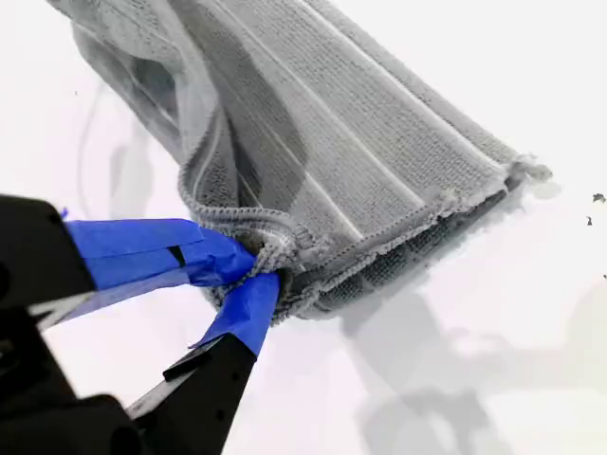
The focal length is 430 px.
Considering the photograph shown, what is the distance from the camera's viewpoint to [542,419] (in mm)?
162

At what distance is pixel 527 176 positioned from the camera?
15.6 cm

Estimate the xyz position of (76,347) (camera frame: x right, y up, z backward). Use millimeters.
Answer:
(-197, -103, -368)

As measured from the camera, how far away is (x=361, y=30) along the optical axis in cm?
18.8

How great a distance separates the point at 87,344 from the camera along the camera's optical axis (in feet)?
1.168

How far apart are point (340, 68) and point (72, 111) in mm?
277

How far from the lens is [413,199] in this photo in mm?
165

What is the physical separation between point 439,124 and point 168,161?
0.195m

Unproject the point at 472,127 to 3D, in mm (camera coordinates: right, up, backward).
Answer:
(62, 37, -160)

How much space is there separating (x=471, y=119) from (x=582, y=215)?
5.1cm

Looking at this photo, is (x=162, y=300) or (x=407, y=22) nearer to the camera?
(x=407, y=22)

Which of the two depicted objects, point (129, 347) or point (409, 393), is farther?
point (129, 347)

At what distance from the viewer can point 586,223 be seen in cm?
14.9

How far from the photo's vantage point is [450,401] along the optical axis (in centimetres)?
18.2

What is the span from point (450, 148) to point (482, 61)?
0.037m

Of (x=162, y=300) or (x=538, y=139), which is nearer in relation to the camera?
(x=538, y=139)

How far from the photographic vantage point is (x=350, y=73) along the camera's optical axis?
181mm

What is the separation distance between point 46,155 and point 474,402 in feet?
1.312

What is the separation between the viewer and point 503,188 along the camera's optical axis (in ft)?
0.509

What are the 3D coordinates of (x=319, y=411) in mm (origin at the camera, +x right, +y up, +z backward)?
(6, -94, -219)

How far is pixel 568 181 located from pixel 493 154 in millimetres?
27
